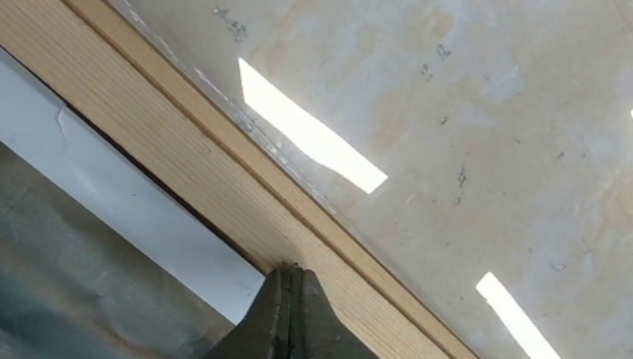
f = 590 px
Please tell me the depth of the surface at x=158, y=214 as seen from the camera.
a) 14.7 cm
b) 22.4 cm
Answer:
a)
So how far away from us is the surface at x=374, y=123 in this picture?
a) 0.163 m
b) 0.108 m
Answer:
a)
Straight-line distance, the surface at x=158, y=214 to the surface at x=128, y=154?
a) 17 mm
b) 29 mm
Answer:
a)
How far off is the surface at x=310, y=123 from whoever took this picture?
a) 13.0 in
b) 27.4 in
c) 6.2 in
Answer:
c)
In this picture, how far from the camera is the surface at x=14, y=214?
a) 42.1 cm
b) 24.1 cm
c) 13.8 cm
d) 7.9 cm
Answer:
c)
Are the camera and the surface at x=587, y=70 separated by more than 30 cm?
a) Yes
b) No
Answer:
b)
